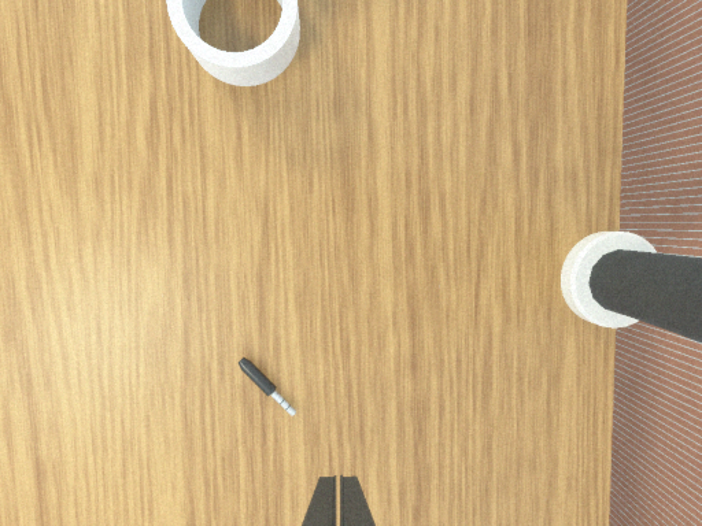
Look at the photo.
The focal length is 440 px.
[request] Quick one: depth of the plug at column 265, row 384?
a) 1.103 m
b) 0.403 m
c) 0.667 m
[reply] b) 0.403 m
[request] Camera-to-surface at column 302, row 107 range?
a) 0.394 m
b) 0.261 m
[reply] a) 0.394 m
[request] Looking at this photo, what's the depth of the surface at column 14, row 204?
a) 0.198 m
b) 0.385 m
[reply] b) 0.385 m
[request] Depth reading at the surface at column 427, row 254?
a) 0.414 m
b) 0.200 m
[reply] a) 0.414 m
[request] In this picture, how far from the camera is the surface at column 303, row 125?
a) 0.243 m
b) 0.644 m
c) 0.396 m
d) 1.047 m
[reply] c) 0.396 m
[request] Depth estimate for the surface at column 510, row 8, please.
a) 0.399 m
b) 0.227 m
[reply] a) 0.399 m
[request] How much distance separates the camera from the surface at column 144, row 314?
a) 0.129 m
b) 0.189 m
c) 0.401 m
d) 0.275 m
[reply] c) 0.401 m
